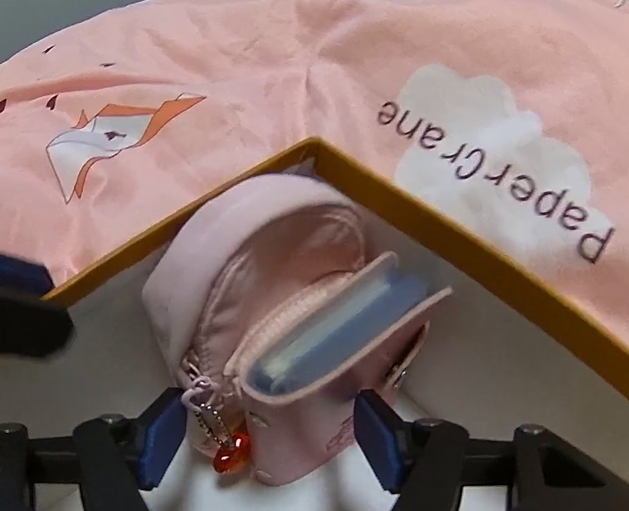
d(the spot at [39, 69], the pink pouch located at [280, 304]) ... 0.388 metres
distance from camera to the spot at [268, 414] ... 0.119 metres
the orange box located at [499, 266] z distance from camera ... 0.139 metres
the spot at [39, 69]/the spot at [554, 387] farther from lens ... The spot at [39, 69]
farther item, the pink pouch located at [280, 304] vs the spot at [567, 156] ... The spot at [567, 156]
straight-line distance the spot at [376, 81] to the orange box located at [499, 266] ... 0.213 metres
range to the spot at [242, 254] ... 0.121 metres
